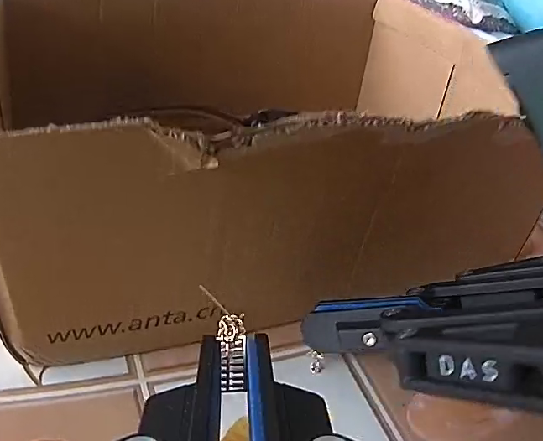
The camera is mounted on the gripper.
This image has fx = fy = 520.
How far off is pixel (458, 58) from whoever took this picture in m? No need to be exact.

0.33

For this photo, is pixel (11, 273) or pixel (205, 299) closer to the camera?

pixel (11, 273)

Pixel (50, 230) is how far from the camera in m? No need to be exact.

0.16

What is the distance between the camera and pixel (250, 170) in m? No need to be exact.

0.18

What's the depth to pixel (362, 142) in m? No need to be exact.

0.19

